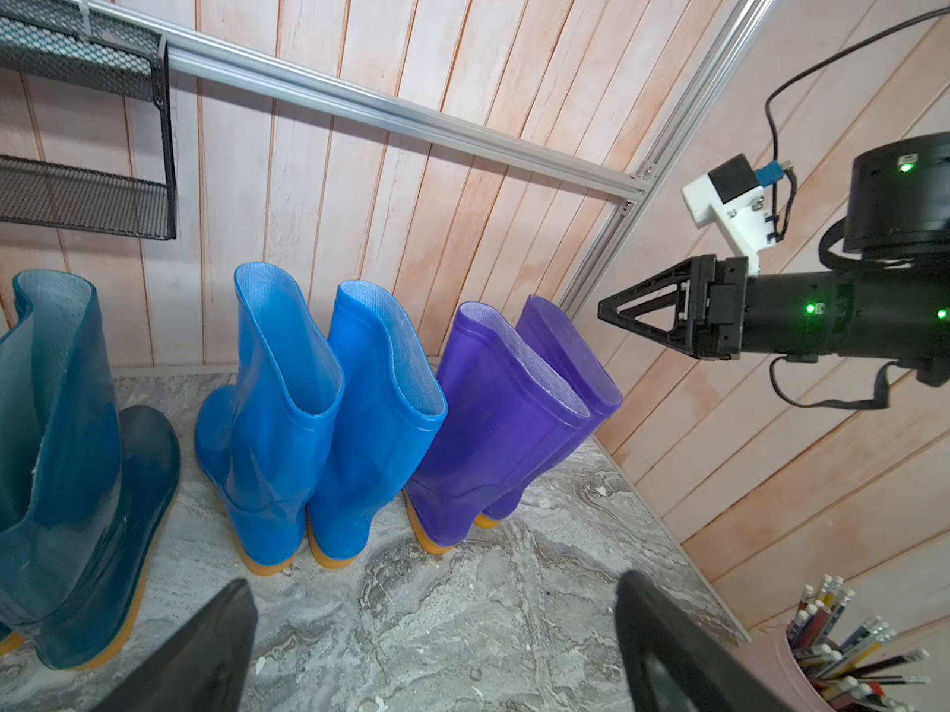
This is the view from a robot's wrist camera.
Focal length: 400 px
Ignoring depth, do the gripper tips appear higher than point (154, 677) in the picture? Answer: Yes.
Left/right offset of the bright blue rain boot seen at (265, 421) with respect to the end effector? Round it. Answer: I'd say 13 centimetres to the left.
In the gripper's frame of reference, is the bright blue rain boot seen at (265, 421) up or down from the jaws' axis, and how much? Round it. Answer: Go 8 centimetres down.
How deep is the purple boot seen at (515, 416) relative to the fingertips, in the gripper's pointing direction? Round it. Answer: That'd be 25 centimetres.
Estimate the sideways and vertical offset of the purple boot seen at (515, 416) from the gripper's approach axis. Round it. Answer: Go 7 centimetres to the right and 12 centimetres down.
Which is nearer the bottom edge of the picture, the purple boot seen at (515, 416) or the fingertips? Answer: The fingertips are nearer the bottom of the picture than the purple boot seen at (515, 416).
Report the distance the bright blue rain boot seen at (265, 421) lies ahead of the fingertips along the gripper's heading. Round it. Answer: 18 centimetres or so.
